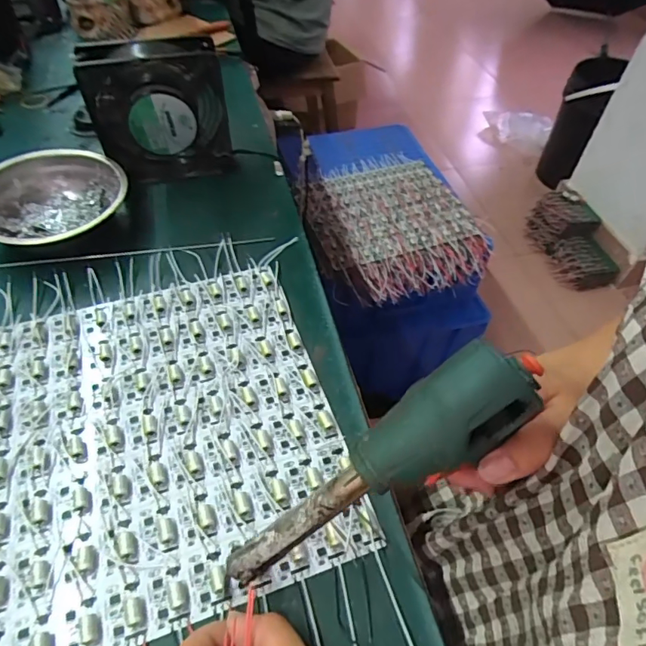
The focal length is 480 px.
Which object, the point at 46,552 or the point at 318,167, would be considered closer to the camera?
the point at 46,552

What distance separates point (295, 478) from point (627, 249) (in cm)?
163.4

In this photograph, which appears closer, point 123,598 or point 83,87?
point 123,598

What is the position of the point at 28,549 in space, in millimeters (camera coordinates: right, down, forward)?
(-165, 126, 269)

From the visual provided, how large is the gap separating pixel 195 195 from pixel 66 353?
0.21 m

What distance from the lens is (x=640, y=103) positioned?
4.338 ft

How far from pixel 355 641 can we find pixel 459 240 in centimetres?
74.5

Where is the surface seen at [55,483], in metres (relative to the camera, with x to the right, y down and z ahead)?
(-0.163, 0.098, 0.293)

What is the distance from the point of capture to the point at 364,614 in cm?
25.6

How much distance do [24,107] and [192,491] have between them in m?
0.54

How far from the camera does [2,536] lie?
27.2cm

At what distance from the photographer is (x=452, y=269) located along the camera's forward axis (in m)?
0.85

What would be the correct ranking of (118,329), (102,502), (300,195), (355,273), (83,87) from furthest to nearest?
(300,195), (355,273), (83,87), (118,329), (102,502)

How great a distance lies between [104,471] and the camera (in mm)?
299

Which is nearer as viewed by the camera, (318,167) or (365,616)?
(365,616)

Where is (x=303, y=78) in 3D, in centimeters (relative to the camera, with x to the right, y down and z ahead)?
(-5.6, -68.4, 134.9)

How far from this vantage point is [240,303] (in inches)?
15.41

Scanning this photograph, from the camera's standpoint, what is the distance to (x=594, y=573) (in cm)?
19.1

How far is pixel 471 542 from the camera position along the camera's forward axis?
0.973 feet

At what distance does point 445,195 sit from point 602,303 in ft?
2.97

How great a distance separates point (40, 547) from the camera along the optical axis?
270 mm

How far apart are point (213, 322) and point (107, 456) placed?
0.400 feet

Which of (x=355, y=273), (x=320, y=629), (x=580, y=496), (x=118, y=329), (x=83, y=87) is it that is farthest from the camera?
(x=355, y=273)
